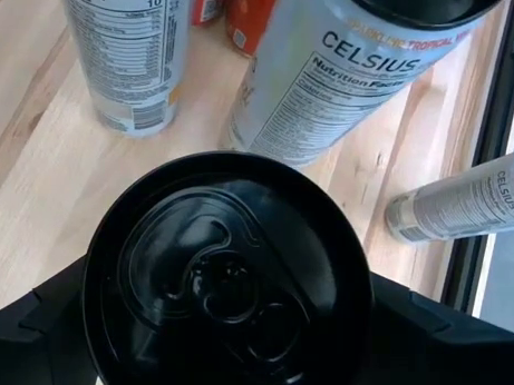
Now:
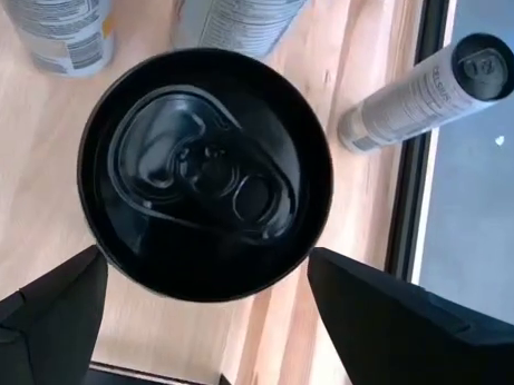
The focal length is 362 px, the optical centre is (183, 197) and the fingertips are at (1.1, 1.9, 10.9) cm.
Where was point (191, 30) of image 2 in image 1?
[256, 115]
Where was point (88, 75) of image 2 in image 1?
[147, 134]
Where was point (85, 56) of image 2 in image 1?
[147, 119]
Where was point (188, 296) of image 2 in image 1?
out of view
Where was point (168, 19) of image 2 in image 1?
[234, 95]
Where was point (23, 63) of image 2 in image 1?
[89, 117]
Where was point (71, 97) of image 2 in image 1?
[127, 153]
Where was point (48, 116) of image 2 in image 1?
[102, 169]
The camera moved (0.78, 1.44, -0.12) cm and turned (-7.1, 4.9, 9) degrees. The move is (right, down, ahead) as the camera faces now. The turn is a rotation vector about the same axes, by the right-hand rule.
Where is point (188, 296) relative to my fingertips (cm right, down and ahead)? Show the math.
Same point in image 1: out of view, so can't triangulate
Depth ~ 10.6 cm
Right of the camera = (x - centre x) * depth / focal length = (188 - 183) * 10.6 / 362 = 0.1 cm
Down from the camera = (y - centre y) * depth / focal length = (296 - 197) * 10.6 / 362 = 2.9 cm
Offset = (right, down, depth) - fingertips = (0.1, 2.9, 10.6) - (1.1, 1.9, 10.9) = (-1.0, 1.0, -0.3) cm
Between the fingers? yes
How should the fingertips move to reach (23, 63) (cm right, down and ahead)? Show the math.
Same point in image 1: (89, 117)
Lens distortion: small
Corrected for the turn = (89, 117) rotated by (7.1, -4.9, -9) degrees = (35, 85)
Disparity in y = 85 - 63 = 22 px
Pixels from centre = 85 - 197 = -112 px
Depth = (focal length * move down - pixels from centre * move ahead) / disparity = (362 * 1.44 - (-112) * (-0.12)) / 22 = (521.28 - 13.44) / 22 = 507.84 / 22 = 23.1 cm
Right of the camera = (x - centre x) * depth / focal length = (23 - 183) * 23.1 / 362 = -10.2 cm
Down from the camera = (y - centre y) * depth / focal length = (63 - 197) * 23.1 / 362 = -8.6 cm
Offset = (right, down, depth) - fingertips = (-10.2, -8.6, 23.1) - (1.1, 1.9, 10.9) = (-11.3, -10.5, 12.2) cm
Between the fingers? no
